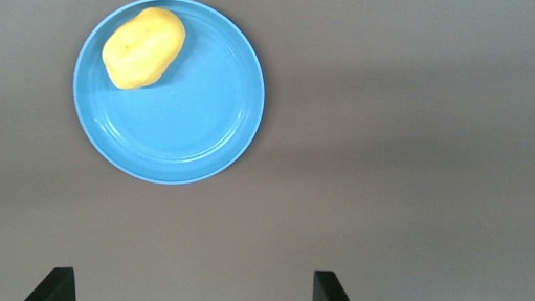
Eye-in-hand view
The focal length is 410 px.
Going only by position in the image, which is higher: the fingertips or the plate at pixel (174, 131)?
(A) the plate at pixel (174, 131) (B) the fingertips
A
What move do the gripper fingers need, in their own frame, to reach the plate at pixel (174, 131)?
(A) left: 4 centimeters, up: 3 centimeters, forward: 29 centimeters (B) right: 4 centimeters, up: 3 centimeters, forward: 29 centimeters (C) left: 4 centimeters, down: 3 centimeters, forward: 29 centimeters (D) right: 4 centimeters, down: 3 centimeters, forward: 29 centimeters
A
